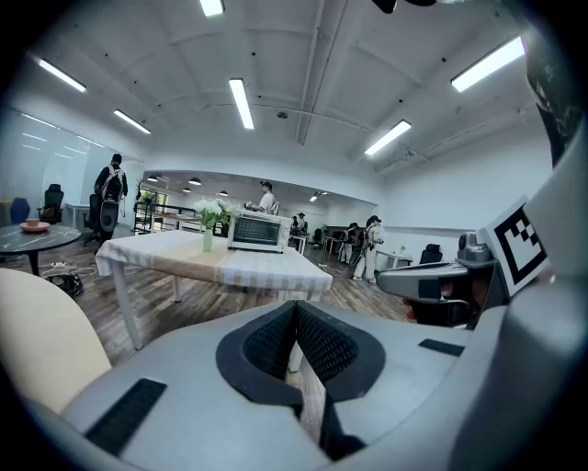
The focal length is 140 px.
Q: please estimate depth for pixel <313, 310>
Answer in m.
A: 0.088 metres
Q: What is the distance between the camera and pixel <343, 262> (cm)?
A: 508.8 centimetres
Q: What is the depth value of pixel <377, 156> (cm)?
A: 367.1 centimetres
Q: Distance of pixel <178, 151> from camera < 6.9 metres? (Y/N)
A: Y
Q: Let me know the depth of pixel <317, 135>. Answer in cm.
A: 350.0 centimetres
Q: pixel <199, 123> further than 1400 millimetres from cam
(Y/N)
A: Y
